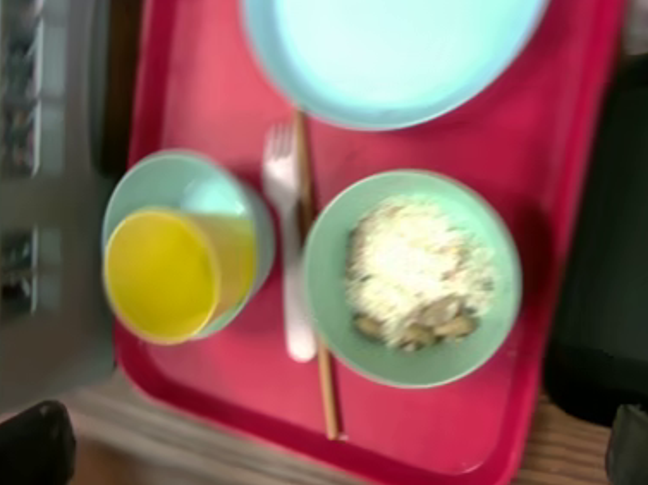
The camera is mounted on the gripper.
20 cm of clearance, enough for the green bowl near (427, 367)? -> yes
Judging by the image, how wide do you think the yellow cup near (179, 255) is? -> 8.6 cm
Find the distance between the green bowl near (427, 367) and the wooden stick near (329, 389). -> 7.8 cm
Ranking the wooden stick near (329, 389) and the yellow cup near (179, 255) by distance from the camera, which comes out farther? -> the wooden stick
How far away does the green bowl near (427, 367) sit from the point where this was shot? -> 32.8 cm
